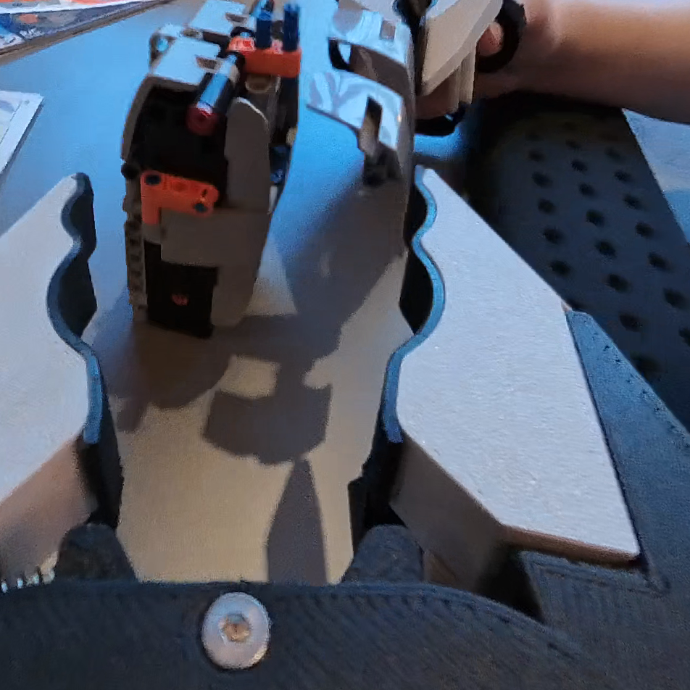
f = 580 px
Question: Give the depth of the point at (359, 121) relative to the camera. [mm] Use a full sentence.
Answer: The point at (359, 121) is at a depth of 142 millimeters.

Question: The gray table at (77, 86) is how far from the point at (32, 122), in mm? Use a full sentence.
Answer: The direct distance between the point at (32, 122) and the gray table at (77, 86) works out to 45 millimeters.

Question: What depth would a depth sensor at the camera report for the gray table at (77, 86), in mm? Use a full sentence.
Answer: Relative to the camera, the gray table at (77, 86) sits at a depth of 309 millimeters.

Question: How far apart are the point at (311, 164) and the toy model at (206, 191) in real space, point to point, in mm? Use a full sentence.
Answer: Taking depth into account, the point at (311, 164) and the toy model at (206, 191) are 161 millimeters apart.

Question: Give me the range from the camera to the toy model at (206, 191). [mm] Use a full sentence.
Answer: Relative to the camera, the toy model at (206, 191) sits at a depth of 162 millimeters.

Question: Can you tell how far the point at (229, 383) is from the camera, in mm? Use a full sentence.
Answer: Measured from the camera, the point at (229, 383) is 222 millimeters away.

